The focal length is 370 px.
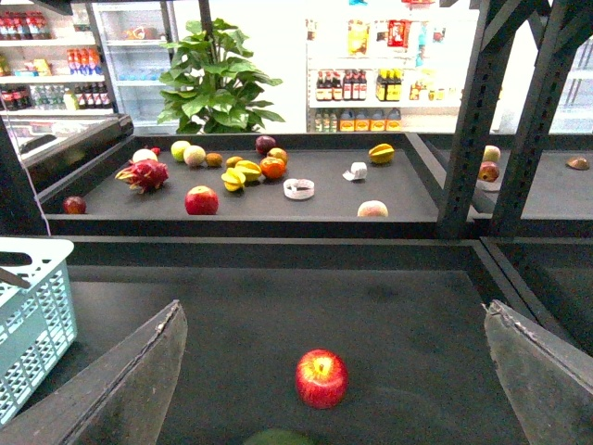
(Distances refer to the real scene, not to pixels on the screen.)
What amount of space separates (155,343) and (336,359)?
1.646ft

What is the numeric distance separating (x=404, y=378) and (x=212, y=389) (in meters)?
0.305

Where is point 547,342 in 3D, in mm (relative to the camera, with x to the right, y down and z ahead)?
(54, 25, 79)

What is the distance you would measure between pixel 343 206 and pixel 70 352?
751mm

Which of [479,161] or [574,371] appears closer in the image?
[574,371]

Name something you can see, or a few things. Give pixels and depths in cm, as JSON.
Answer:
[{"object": "red apple", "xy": [321, 378], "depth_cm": 51.7}]

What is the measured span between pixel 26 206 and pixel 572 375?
1029mm

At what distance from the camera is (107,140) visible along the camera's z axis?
1402 millimetres

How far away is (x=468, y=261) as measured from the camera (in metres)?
0.796

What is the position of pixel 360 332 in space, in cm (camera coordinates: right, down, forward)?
(11.6, 19.2, 67.1)

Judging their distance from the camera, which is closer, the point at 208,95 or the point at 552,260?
the point at 552,260

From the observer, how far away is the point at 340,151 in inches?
58.08

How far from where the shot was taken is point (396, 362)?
0.613 meters

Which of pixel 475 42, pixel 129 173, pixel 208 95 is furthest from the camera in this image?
pixel 208 95

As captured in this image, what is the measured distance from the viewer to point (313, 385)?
514 millimetres

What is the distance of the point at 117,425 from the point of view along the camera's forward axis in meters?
0.070

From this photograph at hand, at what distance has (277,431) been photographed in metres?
0.486

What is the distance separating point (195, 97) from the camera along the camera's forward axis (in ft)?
7.080
